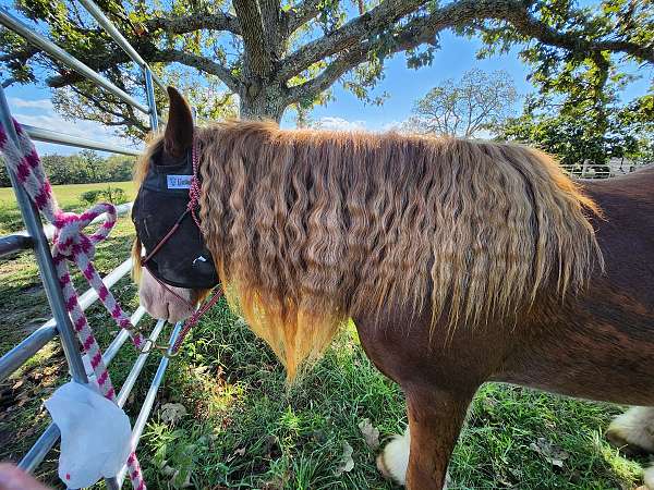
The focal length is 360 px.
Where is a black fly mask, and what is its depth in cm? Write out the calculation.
Position in the image: (172, 228)
Opposite edges: (155, 155), (186, 288)
Apparent span = √((186 − 155)² + (288 − 155)²) = 137 px
Actual span ≈ 38.5 cm
Depth = focal length × actual span / apparent span = 360 × 38.5 / 137 = 101.2 cm
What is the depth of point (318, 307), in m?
1.021
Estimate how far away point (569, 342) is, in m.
0.946
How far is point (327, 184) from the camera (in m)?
0.998
